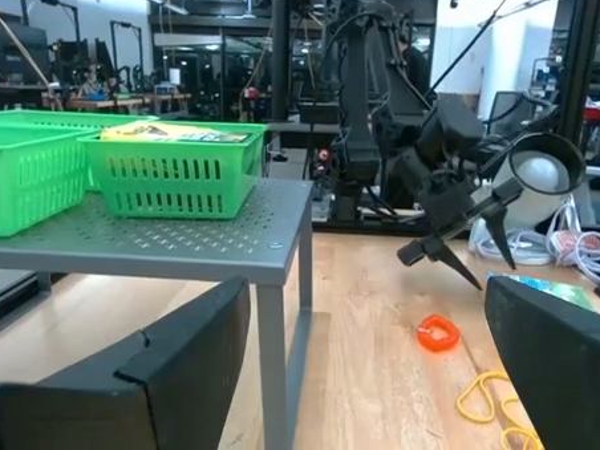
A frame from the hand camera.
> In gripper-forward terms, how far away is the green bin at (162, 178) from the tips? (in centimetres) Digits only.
19.1
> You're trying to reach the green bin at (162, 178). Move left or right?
left
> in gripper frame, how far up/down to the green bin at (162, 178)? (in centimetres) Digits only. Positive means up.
-2.2
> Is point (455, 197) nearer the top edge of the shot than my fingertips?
yes
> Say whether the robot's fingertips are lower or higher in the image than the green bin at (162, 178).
lower
